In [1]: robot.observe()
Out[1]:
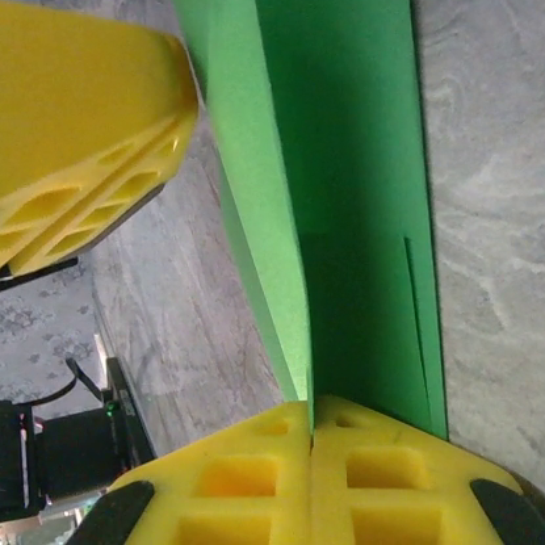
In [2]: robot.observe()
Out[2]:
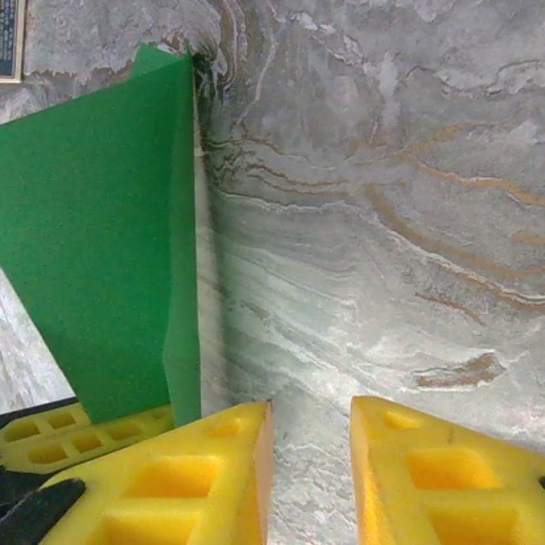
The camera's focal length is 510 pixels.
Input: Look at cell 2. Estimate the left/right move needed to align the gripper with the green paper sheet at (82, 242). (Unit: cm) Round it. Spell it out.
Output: Left: seven centimetres.
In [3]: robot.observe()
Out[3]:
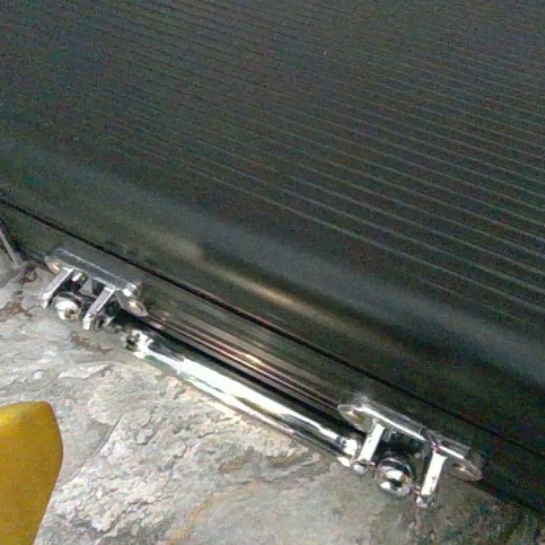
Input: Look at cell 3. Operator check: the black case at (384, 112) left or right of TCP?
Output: Right.
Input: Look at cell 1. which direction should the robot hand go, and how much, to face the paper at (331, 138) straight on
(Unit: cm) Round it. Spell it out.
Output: Right: zero centimetres, up: five centimetres.
